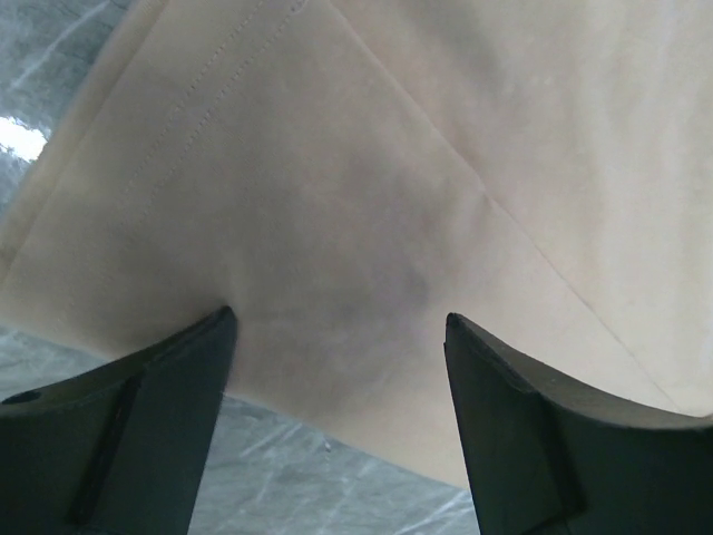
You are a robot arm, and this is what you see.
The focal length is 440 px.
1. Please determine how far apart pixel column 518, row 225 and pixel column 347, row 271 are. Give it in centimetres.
roughly 7.4 cm
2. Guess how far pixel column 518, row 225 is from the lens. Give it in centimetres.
roughly 17.7 cm
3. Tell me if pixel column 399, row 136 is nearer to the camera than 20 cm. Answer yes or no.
yes
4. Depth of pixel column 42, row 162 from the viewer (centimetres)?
roughly 11.3 cm
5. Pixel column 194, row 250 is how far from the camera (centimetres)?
roughly 13.7 cm
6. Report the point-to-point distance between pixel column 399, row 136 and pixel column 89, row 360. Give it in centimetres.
roughly 12.6 cm
